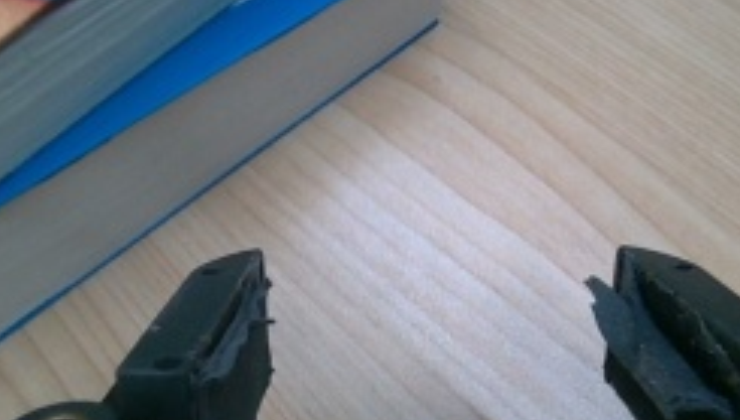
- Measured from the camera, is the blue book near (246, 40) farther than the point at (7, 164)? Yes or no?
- yes
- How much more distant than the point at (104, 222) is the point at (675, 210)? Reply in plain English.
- Estimated 2.9 centimetres.
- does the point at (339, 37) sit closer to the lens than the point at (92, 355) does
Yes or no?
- no
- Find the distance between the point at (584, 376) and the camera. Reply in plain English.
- Depth: 13.0 centimetres.
